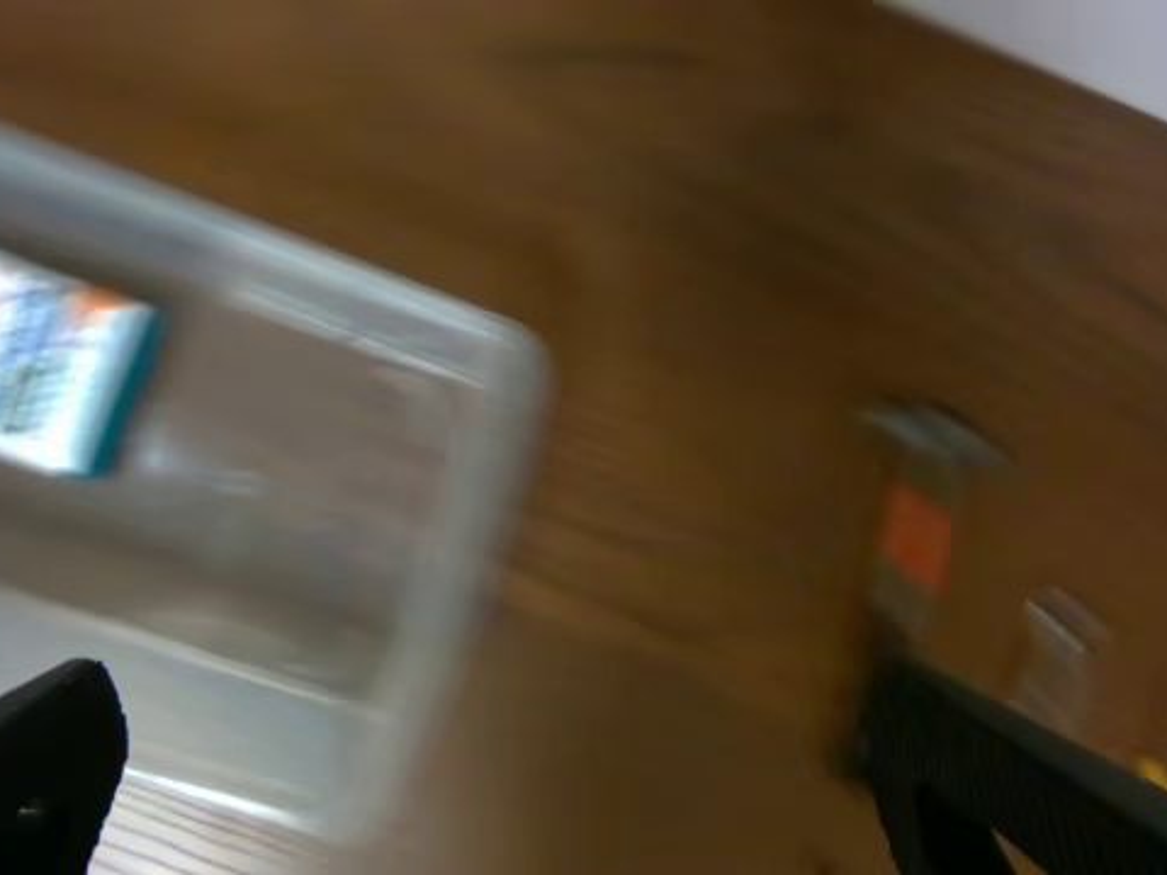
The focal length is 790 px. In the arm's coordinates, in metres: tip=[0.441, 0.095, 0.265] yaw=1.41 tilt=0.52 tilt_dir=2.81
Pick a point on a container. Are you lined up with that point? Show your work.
Container: at (266, 569)
Going straight down, the gripper lands at: (422, 556)
Gap right in the picture ≈ -0.072 m
Gap up in the picture ≈ -0.006 m
Picture right, in the arm's axes = (cos(yaw), sin(yaw)) = (cos(1.41), sin(1.41)) = (0.160, 0.987)
Picture up, in the arm's axes = (-sin(yaw), cos(yaw)) = (-0.987, 0.160)
Move = gap right * picture right + gap up * picture up = -0.072 * (0.160, 0.987) + (-0.006) * (-0.987, 0.160) = (-0.006, -0.072) m
Target = tip + move = (0.441, 0.095) + (-0.006, -0.072) = (0.435, 0.023) m
Length of the move = sqrt((-0.006)^2 + (-0.072)^2) = 0.072 m
Lined up (within 0.02 m)? 0.072 >= 0.02, so no
